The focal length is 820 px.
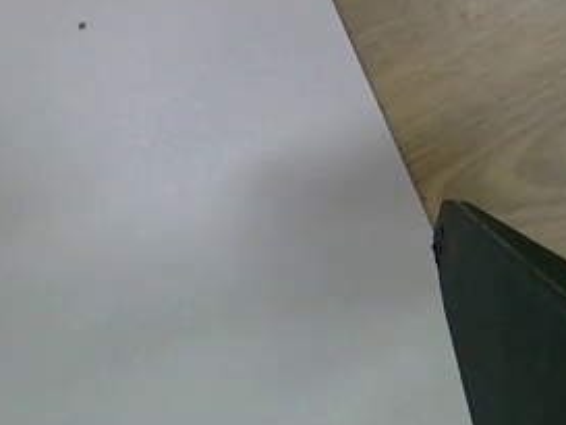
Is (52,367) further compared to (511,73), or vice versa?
(52,367)

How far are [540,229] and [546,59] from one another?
48 mm

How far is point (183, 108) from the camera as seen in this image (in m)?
0.247

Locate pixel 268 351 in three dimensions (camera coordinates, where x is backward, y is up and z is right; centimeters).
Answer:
(-25.3, -4.1, -0.5)

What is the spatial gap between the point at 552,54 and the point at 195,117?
0.104m

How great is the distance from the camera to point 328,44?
23.6cm

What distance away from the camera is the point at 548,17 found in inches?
8.88

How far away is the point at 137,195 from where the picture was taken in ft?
0.830

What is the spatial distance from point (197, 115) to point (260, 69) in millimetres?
24

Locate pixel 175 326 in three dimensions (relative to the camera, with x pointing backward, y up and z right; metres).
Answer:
(-0.257, -0.035, -0.034)

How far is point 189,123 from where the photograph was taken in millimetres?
247

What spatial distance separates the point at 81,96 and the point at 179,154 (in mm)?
37

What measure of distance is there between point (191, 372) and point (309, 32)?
0.110 m

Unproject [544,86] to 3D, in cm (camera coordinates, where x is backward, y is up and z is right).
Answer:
(-22.8, 3.5, 7.3)

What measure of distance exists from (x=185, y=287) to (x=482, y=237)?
142 mm

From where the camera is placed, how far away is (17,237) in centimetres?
26.2

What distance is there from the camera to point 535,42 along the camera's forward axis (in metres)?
0.227

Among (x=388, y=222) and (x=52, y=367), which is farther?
(x=52, y=367)

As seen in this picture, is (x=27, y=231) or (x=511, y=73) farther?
(x=27, y=231)

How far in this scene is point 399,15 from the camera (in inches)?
9.14

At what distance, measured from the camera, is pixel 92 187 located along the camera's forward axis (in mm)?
255
